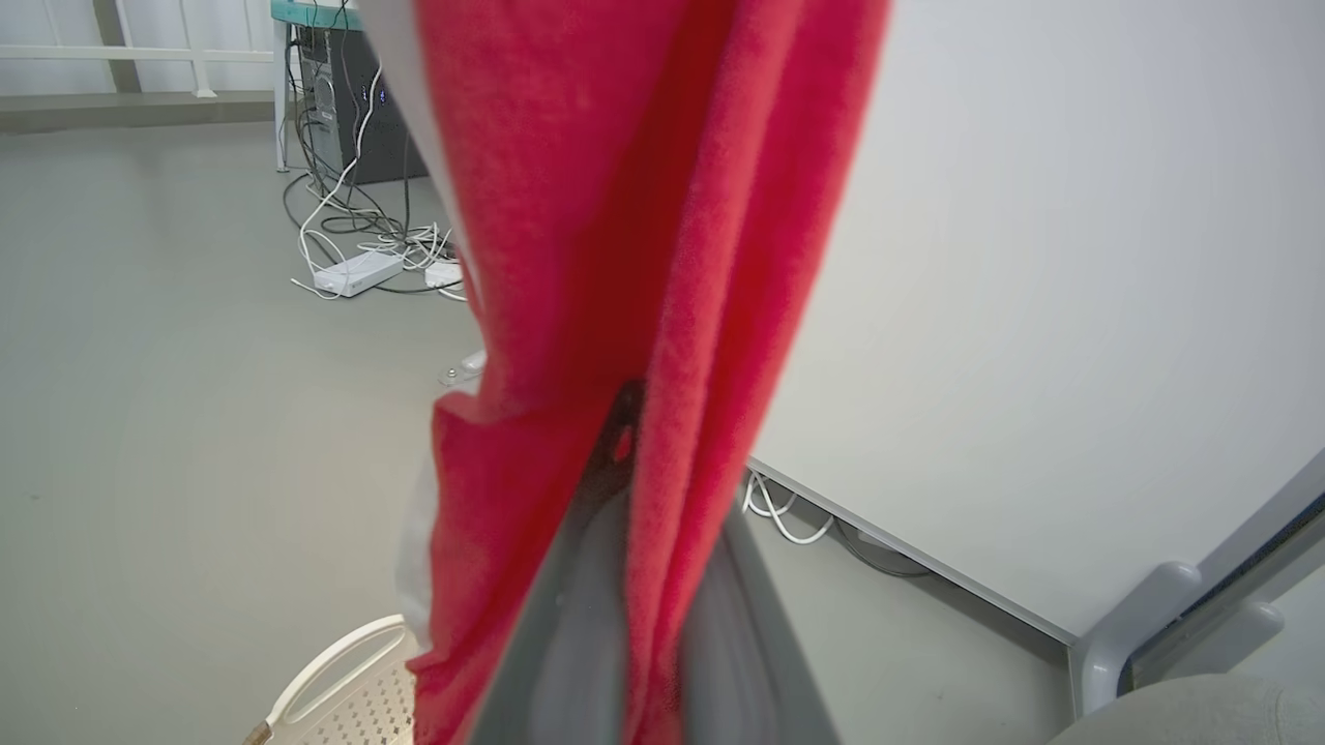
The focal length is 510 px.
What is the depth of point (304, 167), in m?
1.677
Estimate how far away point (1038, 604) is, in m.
0.618
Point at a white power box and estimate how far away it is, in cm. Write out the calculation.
Location: (365, 270)
Edges: (319, 289), (402, 258)
Apparent size = √((402 - 319)² + (289 - 258)²) = 89 px
True size ≈ 20.7 cm
Depth = focal length · true size / apparent size = 510 · 20.7 / 89 = 118.6 cm
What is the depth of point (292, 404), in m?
0.808
